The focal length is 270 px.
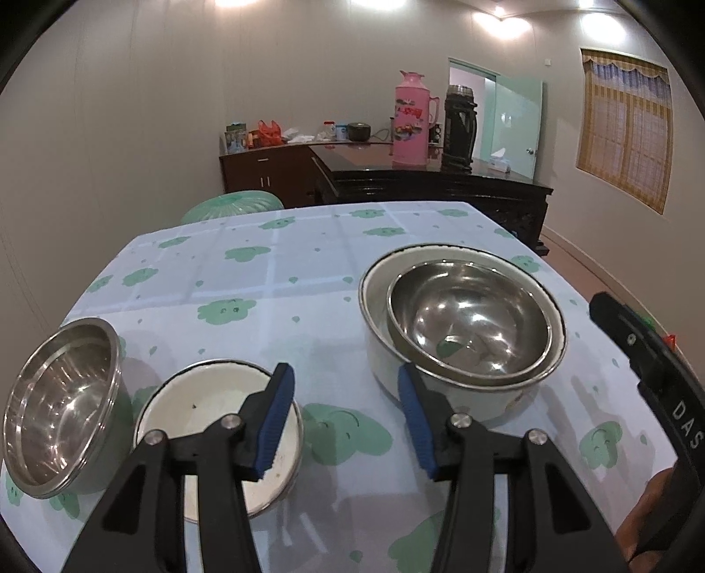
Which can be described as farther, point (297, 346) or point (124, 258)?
point (124, 258)

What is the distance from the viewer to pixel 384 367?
164 mm

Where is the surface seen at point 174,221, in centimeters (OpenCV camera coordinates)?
(-91.8, -43.3, 120.8)

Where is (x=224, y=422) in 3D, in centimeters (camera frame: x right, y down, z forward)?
(-3.8, 3.9, 7.4)

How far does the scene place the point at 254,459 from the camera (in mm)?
65

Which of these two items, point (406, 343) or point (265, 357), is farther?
point (265, 357)

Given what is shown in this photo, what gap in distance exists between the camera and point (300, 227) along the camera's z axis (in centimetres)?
43.4

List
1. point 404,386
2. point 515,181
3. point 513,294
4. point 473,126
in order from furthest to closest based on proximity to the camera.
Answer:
point 515,181 > point 473,126 > point 513,294 > point 404,386

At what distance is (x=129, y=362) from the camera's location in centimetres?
20.5

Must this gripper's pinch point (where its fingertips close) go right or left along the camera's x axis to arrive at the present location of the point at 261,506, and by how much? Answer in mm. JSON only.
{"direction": "left", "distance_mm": 37}

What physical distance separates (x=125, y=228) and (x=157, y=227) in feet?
0.912

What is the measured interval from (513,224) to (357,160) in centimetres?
66.7

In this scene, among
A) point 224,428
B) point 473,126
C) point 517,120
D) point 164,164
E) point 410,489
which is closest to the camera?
point 224,428

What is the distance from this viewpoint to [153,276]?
328 mm

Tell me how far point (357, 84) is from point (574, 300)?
294.8cm

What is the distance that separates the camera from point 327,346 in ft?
0.757

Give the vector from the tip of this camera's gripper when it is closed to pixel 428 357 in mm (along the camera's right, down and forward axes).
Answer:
(47, -4, 12)

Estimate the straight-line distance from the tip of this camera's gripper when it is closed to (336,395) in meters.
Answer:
0.070

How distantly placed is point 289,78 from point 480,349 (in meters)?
2.980

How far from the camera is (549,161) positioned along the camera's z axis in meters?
2.010

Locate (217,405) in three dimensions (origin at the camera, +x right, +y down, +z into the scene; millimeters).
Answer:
(-85, 69, 157)

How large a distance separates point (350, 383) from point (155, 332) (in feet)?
0.705

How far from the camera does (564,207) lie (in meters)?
2.011

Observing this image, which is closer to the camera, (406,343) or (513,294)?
(406,343)

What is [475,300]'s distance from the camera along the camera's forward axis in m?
0.207

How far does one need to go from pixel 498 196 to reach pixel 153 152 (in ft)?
4.996

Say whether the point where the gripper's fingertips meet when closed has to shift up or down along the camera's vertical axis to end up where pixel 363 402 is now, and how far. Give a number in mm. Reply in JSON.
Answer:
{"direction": "down", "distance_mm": 39}
